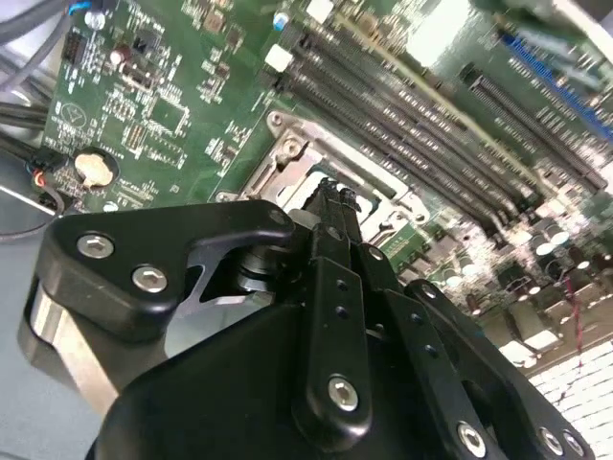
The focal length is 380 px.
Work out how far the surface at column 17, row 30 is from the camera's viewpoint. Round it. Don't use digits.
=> thirteen centimetres
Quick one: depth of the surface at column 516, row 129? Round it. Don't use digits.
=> seventeen centimetres
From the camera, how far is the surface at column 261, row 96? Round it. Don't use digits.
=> eighteen centimetres
